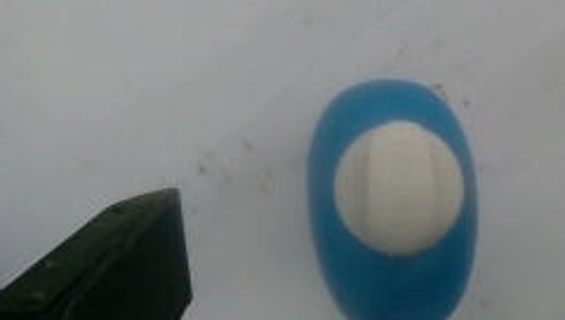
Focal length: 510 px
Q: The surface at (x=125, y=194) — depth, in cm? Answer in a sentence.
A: The depth is 33.2 cm.
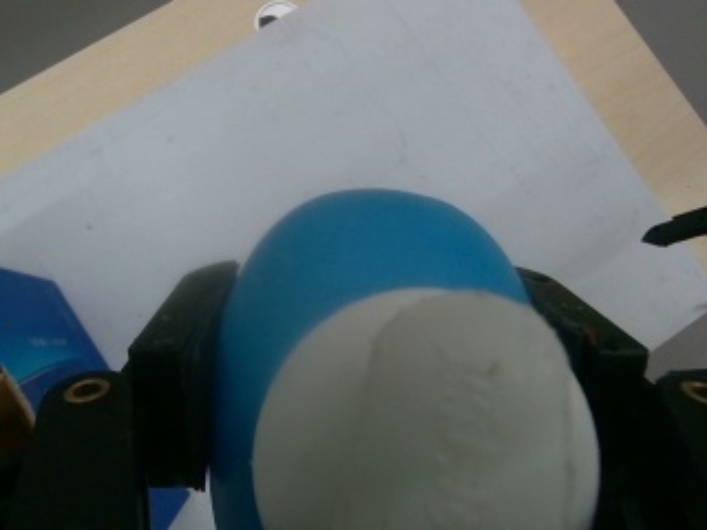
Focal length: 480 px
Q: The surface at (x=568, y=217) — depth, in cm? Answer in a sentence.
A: The depth is 52.2 cm.
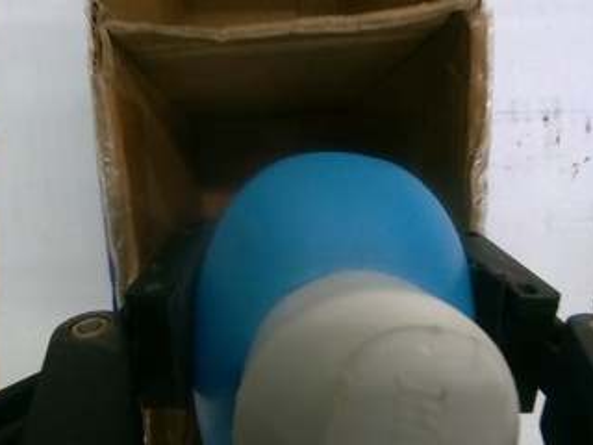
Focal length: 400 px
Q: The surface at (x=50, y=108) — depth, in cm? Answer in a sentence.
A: The depth is 24.9 cm.
